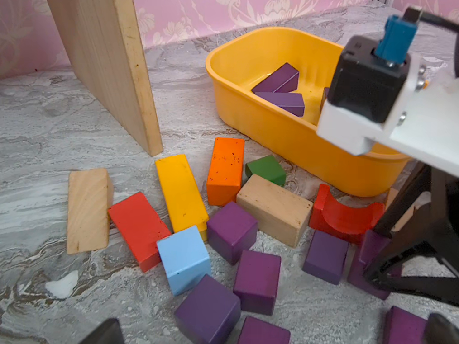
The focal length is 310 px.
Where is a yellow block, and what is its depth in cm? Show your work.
Location: (183, 196)
Endpoints: (166, 204), (200, 195)
Size in pixels = √((200 − 166)² + (204 − 195)²) = 35 px
Physical size ≈ 2.9 cm
Distance = focal length × physical size ÷ size in pixels = 310 × 2.9 ÷ 35 = 25.7 cm
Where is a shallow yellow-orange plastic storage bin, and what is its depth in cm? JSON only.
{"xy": [246, 58], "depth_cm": 39.8}
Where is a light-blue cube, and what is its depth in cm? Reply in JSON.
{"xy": [185, 260], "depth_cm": 21.3}
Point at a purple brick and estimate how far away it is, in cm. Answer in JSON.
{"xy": [210, 309], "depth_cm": 19.3}
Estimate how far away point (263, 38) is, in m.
0.406
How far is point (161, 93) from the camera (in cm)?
39.8
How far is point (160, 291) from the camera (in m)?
0.226
